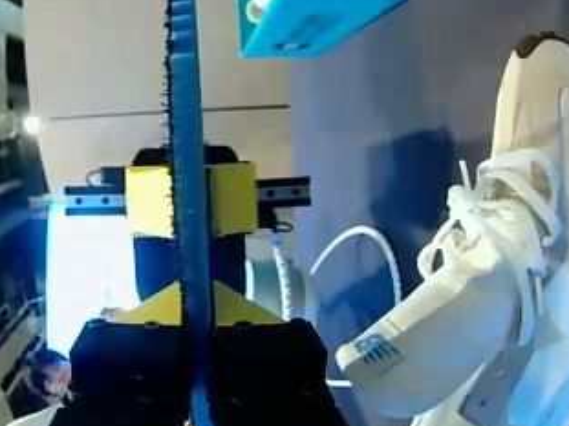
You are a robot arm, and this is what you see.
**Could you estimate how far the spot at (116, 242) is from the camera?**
183.1 centimeters

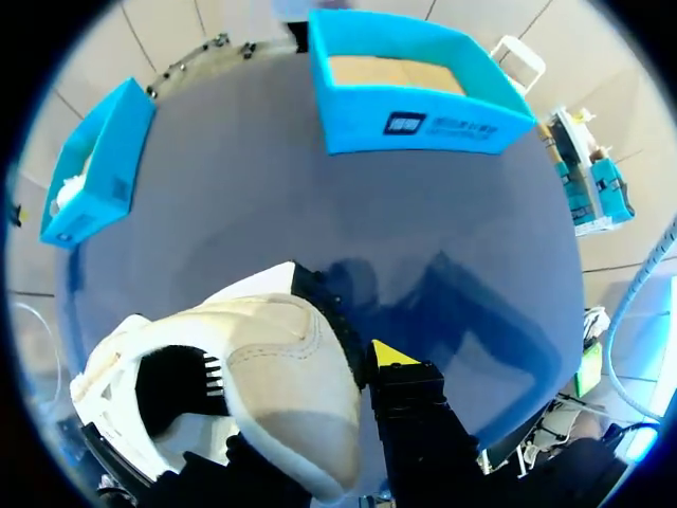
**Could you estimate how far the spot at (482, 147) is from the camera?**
34.3 centimeters

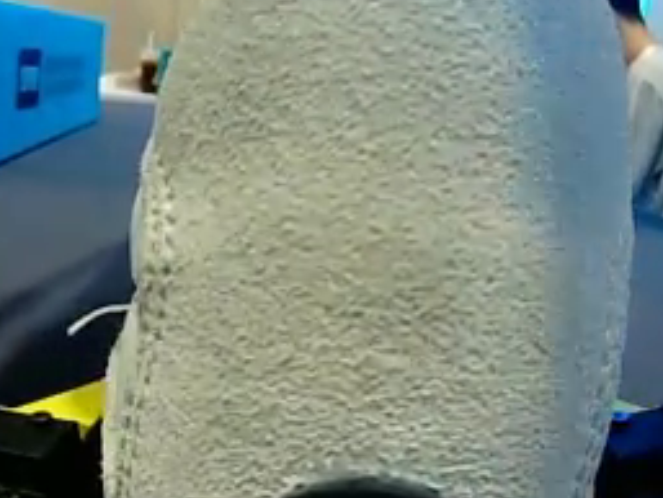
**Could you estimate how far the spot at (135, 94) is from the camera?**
167.3 centimeters

